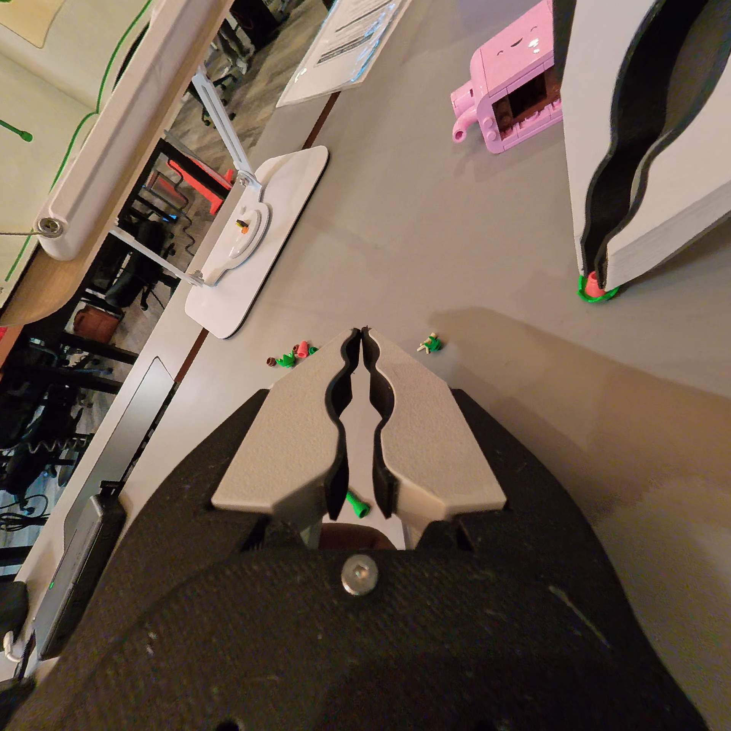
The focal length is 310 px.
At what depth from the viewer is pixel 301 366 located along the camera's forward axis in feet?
0.355

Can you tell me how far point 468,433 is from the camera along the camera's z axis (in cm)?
8.2

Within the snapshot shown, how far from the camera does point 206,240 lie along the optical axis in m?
0.447

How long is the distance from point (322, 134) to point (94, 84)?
0.683ft

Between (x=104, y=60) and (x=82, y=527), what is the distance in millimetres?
397

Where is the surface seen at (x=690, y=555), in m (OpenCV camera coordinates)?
(0.097, 0.057, 0.091)

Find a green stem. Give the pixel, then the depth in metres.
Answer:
(358, 505), 0.155 metres

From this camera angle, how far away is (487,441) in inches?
3.13

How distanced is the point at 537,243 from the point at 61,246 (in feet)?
0.899

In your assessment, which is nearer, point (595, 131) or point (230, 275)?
point (595, 131)

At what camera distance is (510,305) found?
14.9 cm

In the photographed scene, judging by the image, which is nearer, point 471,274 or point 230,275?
point 471,274

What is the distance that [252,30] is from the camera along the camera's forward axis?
3479mm

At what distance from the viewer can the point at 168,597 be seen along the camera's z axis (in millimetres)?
48

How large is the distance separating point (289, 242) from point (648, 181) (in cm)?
27.3

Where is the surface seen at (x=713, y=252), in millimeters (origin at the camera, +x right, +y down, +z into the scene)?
(126, -41, 111)

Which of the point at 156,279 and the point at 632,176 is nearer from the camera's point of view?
the point at 632,176

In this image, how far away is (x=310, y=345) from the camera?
23.0 centimetres

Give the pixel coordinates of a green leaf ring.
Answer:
(596, 294)
